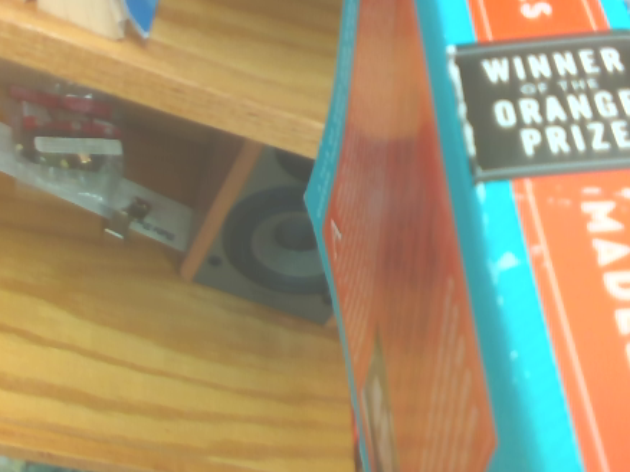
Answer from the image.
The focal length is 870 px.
Query: What's the straight distance from the plastic packet at <65, 147> over to the small speaker at <275, 242>?
Result: Roughly 19.2 centimetres.
Query: Is the small speaker at <275, 242> less than 31 centimetres away from where the picture was taken? Reply YES or NO.
Result: NO.
Query: Need to know the nearer one: pixel <82, 0> or the plastic packet at <65, 147>.
Result: Pixel <82, 0>.
Query: How far are pixel <62, 387> and pixel <78, 305> from each other?
Result: Roughly 7.2 centimetres.
